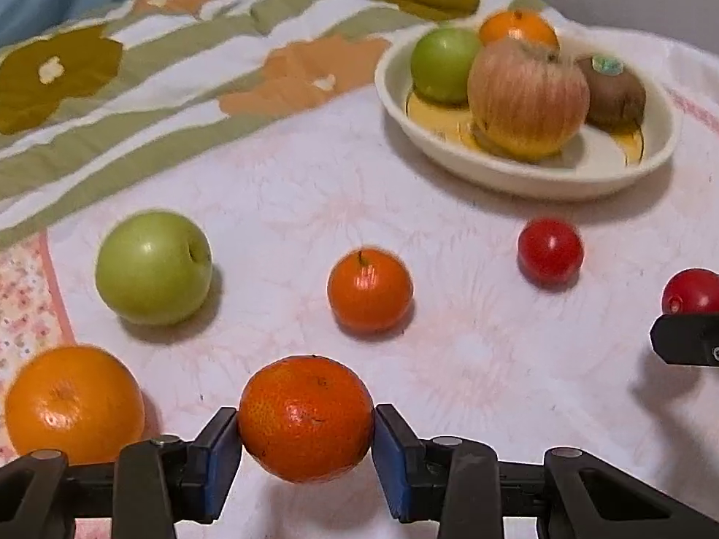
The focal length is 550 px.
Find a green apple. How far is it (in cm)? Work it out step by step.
Location: (153, 272)
Edge pixels: (95, 268), (212, 268)
Span in the image = 212 - 95 = 117 px
Physical span ≈ 5.4 cm
Depth = focal length × physical span / span in the image = 550 × 5.4 / 117 = 25.4 cm
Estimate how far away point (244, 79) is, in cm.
75.9
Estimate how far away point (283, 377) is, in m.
0.144
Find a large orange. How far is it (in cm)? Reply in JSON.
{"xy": [522, 25], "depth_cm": 32.5}
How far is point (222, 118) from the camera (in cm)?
69.2
